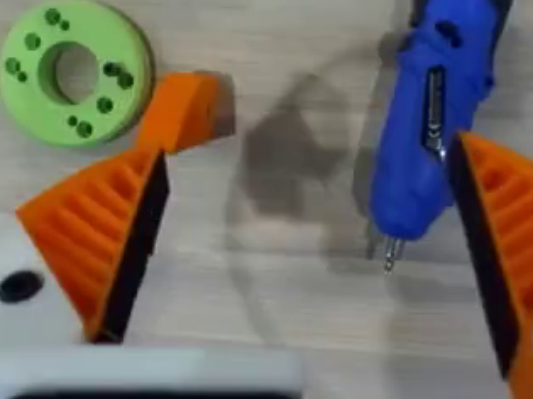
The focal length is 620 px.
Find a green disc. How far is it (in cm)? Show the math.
Pixel: (61, 22)
Opposite edges: (75, 0), (75, 144)
Size in the image = 144 - 0 = 144 px
True size ~ 8.5 cm
Distance = focal length * true size / size in the image = 620 * 8.5 / 144 = 36.6 cm
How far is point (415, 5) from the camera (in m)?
0.35
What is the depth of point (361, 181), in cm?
37.5
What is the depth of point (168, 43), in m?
0.38
